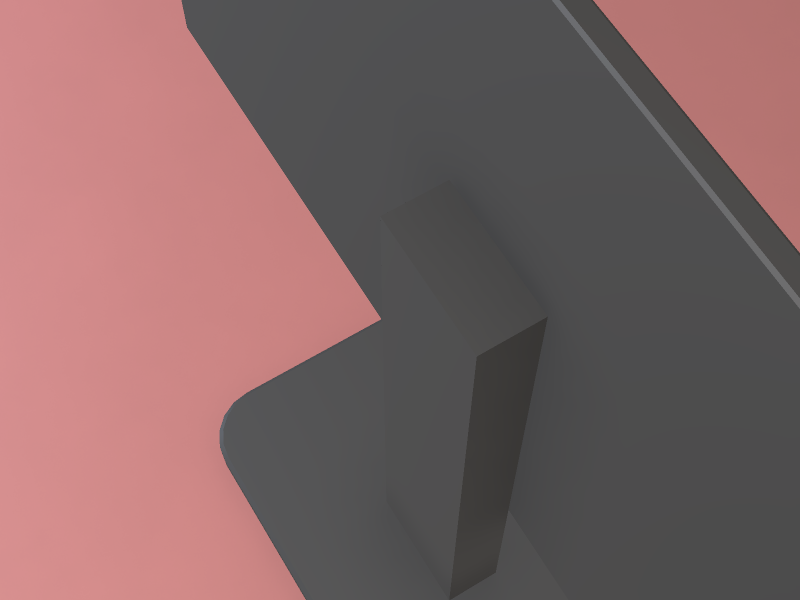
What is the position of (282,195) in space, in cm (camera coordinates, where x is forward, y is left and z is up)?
(79.2, 6.1, 5.4)

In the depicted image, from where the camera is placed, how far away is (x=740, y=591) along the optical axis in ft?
1.388

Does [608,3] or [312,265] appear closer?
[312,265]

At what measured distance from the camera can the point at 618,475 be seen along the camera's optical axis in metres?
0.470

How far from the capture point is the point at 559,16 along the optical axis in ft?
1.135

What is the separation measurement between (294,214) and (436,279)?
1.113ft

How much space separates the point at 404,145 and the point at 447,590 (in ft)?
0.831

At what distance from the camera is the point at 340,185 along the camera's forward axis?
23.89 inches

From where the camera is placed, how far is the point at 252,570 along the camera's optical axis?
0.704 metres

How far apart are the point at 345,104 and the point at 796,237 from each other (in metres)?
0.329

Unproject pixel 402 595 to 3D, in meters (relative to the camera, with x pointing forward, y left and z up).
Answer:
(0.689, -0.001, -0.134)

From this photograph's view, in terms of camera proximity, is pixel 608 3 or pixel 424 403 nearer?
pixel 424 403

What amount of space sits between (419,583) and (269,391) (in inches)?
4.66

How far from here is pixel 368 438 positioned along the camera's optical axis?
722 mm

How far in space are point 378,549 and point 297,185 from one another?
17.0cm

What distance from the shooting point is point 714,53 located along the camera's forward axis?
0.832 m

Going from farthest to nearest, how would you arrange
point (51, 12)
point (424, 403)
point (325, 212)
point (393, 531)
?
1. point (51, 12)
2. point (393, 531)
3. point (325, 212)
4. point (424, 403)

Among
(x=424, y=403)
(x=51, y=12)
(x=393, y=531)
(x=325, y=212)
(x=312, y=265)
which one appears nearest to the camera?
(x=424, y=403)

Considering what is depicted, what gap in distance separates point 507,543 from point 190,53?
0.324 metres

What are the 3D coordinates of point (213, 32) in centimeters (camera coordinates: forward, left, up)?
(67.9, 8.3, 11.9)

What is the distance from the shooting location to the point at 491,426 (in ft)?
1.670

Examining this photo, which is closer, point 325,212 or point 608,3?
point 325,212

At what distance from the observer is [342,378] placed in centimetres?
73.6
